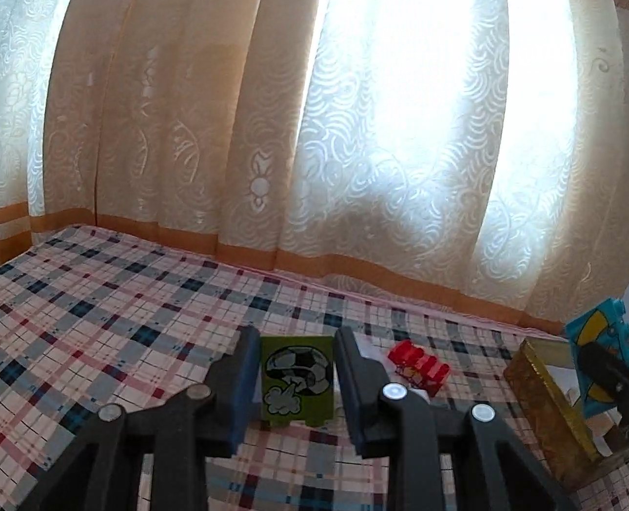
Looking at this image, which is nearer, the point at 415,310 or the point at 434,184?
the point at 434,184

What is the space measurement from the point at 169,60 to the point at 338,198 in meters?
0.299

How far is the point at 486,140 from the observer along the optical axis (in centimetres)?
30.5

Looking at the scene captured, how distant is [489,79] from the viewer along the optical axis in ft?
0.894

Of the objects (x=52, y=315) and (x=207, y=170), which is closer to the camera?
(x=52, y=315)

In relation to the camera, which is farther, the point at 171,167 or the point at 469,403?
the point at 171,167

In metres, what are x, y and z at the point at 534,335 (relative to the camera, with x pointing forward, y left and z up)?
(0.394, -0.378, -0.133)

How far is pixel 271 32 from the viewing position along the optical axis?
27.1 cm

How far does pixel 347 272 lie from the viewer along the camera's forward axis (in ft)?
1.436

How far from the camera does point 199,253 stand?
0.403 m

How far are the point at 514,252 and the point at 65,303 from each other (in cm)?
57.0

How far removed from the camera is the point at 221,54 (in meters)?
0.296

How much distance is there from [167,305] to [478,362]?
365 mm

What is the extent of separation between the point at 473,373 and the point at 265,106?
38.8cm

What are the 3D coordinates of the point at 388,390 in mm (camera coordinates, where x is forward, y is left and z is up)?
(75, -21, -37)

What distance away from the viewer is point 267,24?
267 millimetres

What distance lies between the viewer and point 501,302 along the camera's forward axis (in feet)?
1.330

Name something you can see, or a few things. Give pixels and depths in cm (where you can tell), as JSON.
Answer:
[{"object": "red brick", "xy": [420, 363], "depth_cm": 26.1}, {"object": "box", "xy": [544, 395]}, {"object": "teal brick", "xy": [587, 332]}, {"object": "plaid bed", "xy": [85, 326], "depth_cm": 20.9}, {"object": "green brick", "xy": [299, 381], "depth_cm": 11.1}]
